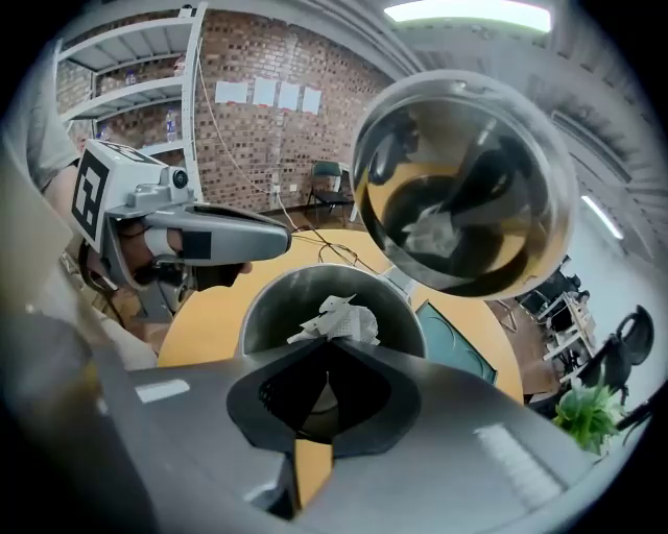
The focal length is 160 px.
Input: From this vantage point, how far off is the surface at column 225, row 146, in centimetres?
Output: Depth: 121.0 cm.
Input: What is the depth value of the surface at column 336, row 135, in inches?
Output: Around 73.0 in.
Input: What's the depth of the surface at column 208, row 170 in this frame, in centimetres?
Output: Roughly 124.9 cm.
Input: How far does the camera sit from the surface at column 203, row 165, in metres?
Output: The surface at column 203, row 165 sits about 1.181 m away.
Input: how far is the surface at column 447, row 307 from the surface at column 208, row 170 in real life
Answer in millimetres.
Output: Estimated: 2150 mm.
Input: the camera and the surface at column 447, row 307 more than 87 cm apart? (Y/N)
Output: N
